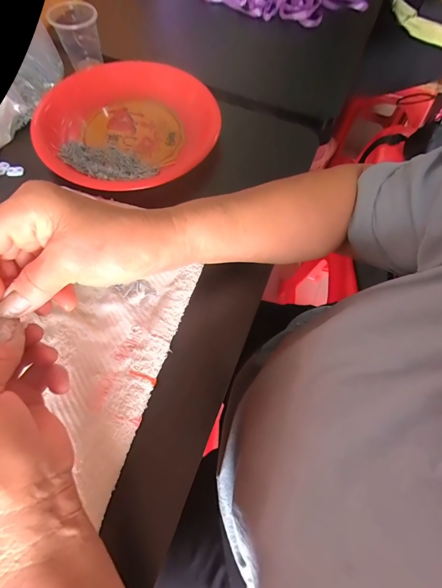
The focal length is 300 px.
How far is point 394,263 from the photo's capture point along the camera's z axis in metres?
0.278

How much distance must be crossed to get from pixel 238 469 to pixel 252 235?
0.251 metres

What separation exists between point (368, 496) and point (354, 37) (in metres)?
0.822

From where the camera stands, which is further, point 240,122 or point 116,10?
point 116,10

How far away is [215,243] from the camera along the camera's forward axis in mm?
231

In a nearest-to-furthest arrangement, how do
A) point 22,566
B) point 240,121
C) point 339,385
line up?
point 22,566 → point 339,385 → point 240,121

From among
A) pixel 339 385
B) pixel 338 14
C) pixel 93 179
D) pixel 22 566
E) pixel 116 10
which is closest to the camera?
pixel 22 566

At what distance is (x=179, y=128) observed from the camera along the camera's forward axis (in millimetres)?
404

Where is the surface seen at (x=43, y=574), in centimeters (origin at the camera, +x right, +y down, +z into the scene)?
(-8.7, 13.8, 14.8)

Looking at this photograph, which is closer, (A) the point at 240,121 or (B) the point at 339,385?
(B) the point at 339,385

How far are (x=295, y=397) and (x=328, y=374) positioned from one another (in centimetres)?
4.0

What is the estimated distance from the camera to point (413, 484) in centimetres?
16.7

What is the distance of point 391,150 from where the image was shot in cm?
80.7

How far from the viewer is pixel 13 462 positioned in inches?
5.99

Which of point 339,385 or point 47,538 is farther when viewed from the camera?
point 339,385

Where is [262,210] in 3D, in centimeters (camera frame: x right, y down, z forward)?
(3.5, -7.0, 25.0)

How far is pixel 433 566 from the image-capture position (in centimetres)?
14.5

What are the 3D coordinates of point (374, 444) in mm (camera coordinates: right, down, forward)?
(96, 95, 189)

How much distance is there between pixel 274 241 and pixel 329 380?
124mm

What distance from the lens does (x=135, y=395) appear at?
0.256m

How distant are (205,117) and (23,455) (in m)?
0.404

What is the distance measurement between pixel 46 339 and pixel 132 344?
8.1 centimetres

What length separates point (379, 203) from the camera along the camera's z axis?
10.12 inches
